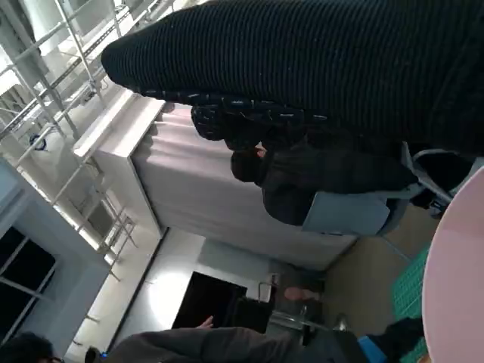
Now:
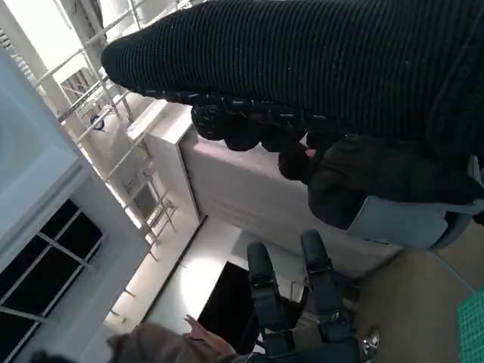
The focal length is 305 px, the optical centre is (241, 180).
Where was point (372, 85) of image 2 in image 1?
on the gripper
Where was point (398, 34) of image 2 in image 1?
on the gripper
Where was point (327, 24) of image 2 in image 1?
on the gripper
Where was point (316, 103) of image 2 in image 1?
on the gripper
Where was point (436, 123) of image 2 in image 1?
on the gripper
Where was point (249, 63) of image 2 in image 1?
on the gripper
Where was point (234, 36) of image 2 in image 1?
on the gripper
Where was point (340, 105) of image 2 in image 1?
on the gripper
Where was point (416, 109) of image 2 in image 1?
on the gripper
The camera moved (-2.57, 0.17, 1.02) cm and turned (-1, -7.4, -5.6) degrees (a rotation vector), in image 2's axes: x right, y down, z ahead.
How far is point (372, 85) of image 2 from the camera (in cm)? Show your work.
In image 1: it moves with the camera, so can't triangulate
Depth by eye ≈ 5.5 cm
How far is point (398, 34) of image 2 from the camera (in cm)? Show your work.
In image 1: it moves with the camera, so can't triangulate
Depth by eye ≈ 5.2 cm
